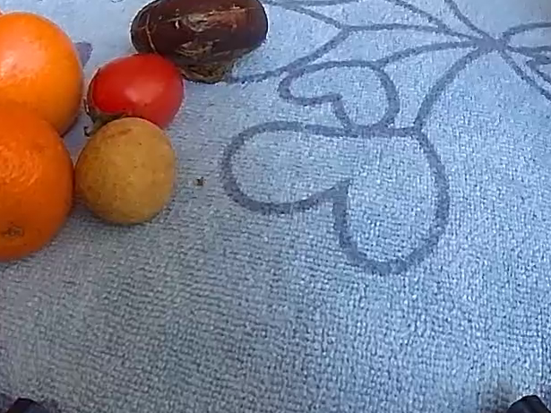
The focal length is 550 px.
### Width across the tan fruit @ (126,162), please. Answer in millimetres. Roughly is fine.
24 mm

### Measure the straight-line distance from the tan fruit @ (126,162) to the red tomato @ (142,85). Answer in millimetres. Roughly is fine.
31 mm

